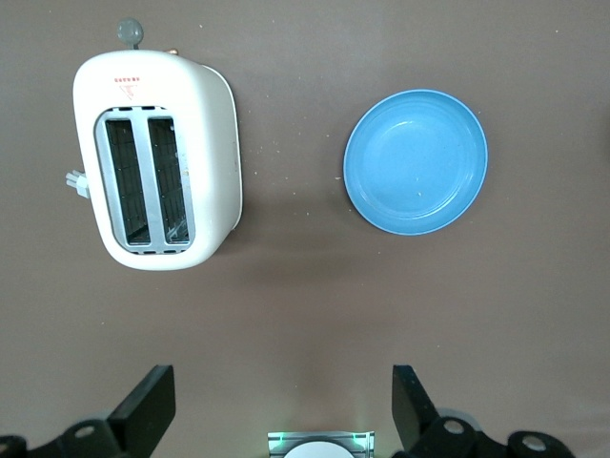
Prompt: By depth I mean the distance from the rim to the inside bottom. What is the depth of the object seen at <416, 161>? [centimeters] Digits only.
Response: 1.8

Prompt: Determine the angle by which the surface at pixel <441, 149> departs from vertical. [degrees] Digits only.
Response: 88

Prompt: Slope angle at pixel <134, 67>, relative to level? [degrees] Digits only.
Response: 14

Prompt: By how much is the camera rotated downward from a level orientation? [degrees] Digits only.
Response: 73

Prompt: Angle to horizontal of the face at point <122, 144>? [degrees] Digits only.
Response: 75

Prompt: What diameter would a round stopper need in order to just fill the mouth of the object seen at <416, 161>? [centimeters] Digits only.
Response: 18.9

